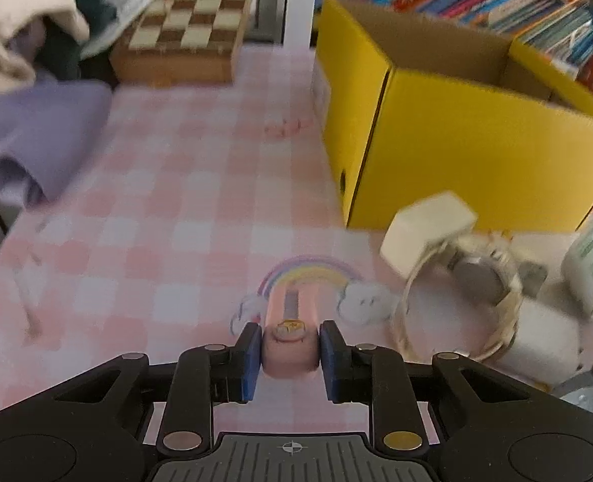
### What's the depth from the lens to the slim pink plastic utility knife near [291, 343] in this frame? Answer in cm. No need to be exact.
Looks like 12 centimeters.

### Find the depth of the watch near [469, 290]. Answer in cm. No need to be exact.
21 centimeters, roughly.

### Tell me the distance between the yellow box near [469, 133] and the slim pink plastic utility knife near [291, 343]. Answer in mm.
Roughly 170 millimeters.

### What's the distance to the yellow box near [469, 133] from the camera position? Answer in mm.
About 208 millimeters.

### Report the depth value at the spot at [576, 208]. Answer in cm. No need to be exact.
Looks like 27 centimeters.

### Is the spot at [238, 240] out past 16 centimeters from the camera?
Yes

